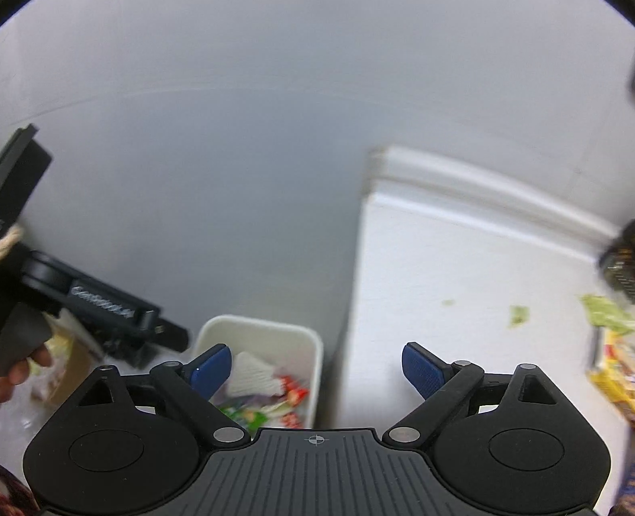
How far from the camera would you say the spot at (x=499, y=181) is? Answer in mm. 269 millimetres, roughly.
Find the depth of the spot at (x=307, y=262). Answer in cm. 40.0 centimetres.
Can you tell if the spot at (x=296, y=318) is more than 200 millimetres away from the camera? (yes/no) Yes.
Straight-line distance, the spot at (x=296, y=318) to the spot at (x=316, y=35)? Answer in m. 0.423 metres or so.
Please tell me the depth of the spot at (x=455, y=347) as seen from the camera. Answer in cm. 19.9 centimetres or so.
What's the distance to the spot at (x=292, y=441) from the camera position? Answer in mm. 53 millimetres from the camera.
